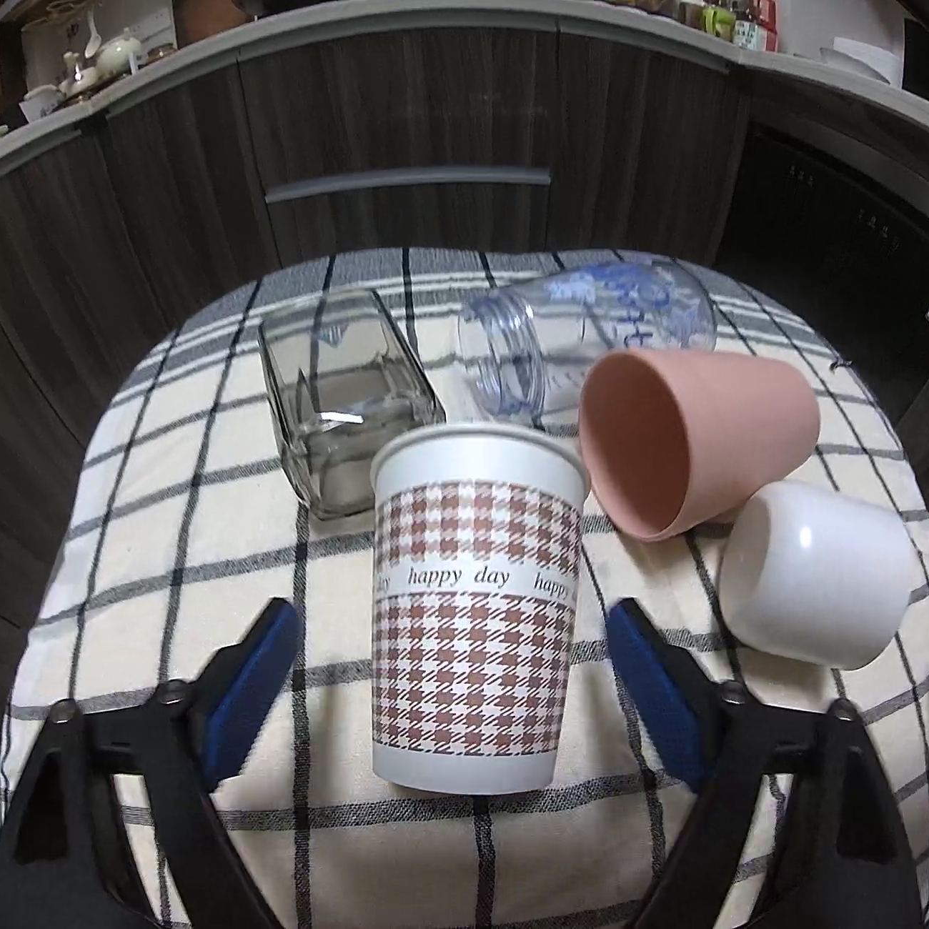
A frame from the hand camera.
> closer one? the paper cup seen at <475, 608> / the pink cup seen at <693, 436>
The paper cup
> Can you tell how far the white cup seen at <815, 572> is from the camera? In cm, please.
Approximately 10.1cm
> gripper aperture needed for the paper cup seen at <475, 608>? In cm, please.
Approximately 5.4cm
